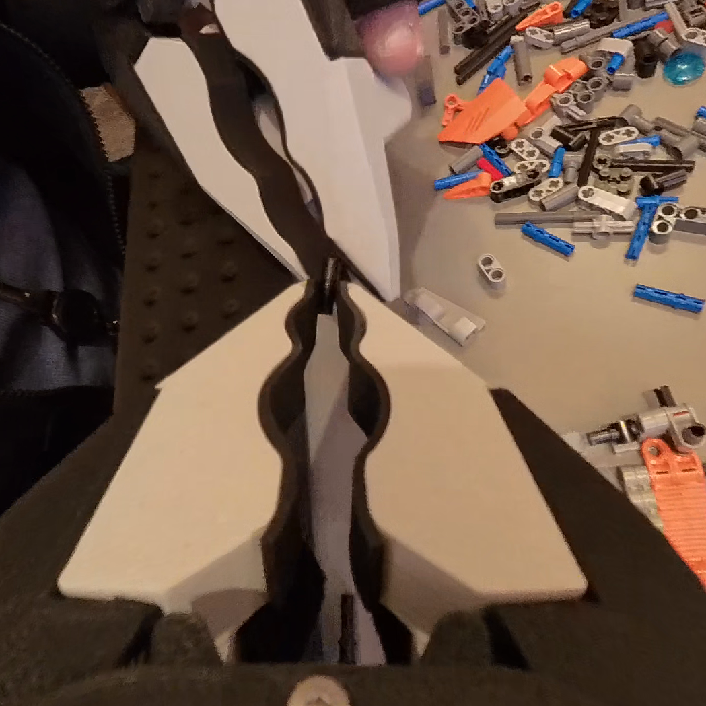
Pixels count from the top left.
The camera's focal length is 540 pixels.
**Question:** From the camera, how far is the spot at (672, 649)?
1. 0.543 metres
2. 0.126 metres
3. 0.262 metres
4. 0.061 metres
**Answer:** 4

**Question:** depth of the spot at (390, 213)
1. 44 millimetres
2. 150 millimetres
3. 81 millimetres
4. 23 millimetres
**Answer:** 2

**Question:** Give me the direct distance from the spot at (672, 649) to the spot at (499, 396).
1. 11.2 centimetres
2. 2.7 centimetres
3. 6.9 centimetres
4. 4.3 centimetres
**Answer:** 4

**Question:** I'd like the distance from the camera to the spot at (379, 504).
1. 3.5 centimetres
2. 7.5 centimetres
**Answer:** 2

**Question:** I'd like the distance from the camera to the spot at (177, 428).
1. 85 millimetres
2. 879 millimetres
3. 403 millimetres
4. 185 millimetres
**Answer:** 1

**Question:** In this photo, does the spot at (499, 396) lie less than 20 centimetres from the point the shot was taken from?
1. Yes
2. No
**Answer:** 1

